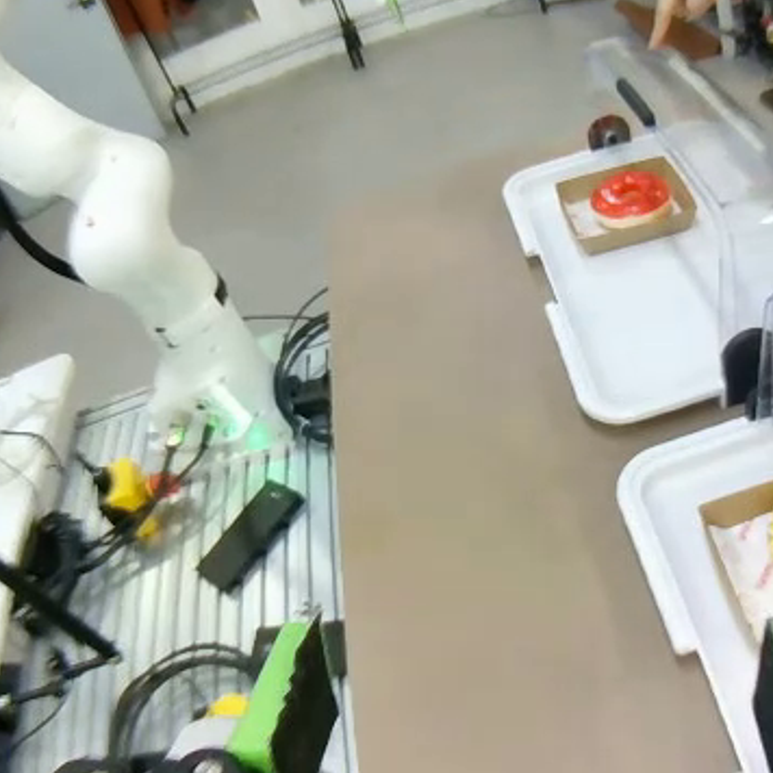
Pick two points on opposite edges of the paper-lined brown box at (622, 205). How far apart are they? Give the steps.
True size ≈ 14.8 cm
Opposite edges: (568, 220), (688, 189)
Size in the image = sqrt((688 - 568)^2 + (220 - 189)^2) = 124 px
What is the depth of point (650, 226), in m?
0.846
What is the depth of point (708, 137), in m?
0.956
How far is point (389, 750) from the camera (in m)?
0.551
